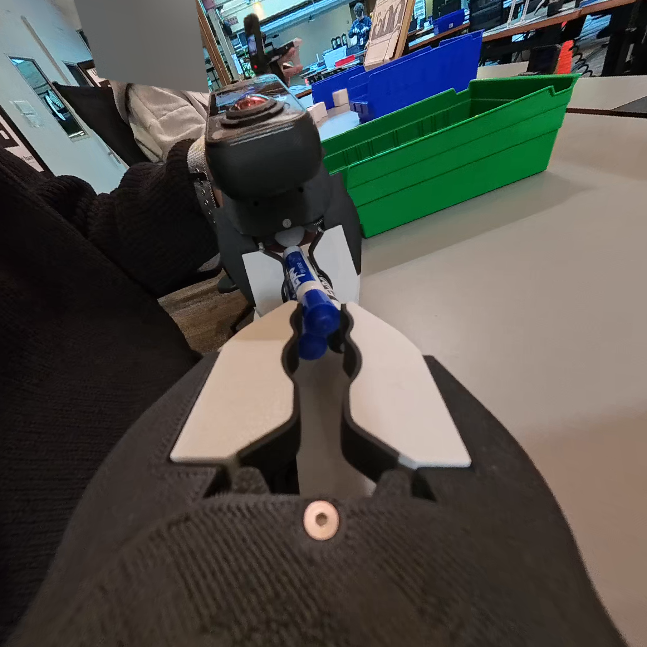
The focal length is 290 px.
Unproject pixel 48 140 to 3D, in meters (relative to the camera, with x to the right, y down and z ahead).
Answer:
(-3.139, -2.089, 3.264)

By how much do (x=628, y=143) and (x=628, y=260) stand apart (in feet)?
0.89

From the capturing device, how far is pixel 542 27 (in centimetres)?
174.7

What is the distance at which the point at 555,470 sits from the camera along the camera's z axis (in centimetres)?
15.9

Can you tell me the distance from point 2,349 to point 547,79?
0.61 meters

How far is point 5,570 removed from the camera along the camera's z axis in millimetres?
153

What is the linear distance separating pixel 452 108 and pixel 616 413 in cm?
53.5

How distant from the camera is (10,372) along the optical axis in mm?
187

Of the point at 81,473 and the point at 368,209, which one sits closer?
the point at 81,473

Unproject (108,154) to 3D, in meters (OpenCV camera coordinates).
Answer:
(-3.077, -2.415, 4.096)

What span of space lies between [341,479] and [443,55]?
920 mm

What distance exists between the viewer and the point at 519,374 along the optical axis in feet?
0.67

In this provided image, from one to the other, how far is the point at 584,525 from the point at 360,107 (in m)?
0.93

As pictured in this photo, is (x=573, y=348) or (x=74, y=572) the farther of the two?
(x=573, y=348)

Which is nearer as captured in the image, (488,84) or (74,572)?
(74,572)

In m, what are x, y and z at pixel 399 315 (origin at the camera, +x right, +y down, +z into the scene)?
(0.075, -0.007, 0.282)

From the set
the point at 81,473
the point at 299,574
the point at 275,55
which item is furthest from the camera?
the point at 275,55

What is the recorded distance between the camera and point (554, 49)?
549 millimetres

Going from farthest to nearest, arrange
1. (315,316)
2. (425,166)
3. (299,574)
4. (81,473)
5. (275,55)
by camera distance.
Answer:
1. (275,55)
2. (425,166)
3. (81,473)
4. (315,316)
5. (299,574)

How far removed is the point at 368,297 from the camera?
0.32 meters

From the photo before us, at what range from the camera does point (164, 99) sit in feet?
2.74

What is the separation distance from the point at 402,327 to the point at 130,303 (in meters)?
0.27

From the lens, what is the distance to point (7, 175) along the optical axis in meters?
0.23
